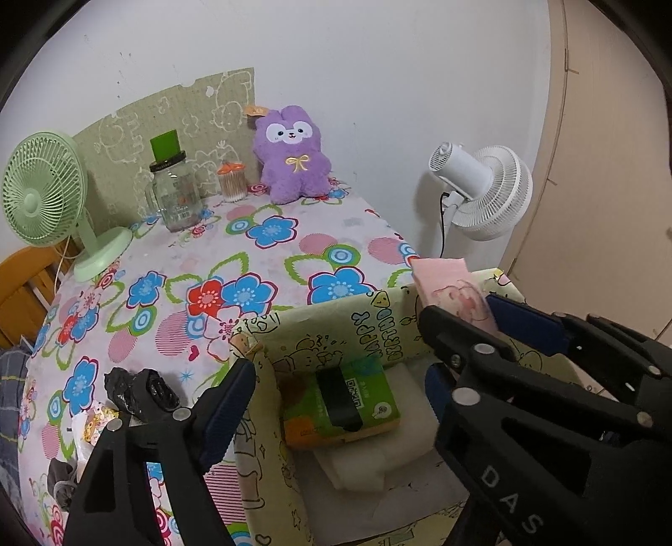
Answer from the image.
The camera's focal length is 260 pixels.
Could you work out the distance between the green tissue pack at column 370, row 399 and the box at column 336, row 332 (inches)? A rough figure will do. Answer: Approx. 2 inches
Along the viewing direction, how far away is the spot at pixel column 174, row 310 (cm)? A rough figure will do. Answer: Approx. 27 centimeters
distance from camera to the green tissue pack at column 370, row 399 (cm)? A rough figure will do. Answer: Approx. 15 centimeters
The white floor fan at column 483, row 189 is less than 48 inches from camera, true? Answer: Yes
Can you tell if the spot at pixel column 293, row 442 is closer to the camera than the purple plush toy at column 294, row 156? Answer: Yes
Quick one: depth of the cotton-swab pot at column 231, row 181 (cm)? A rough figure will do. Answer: Approx. 45 centimeters
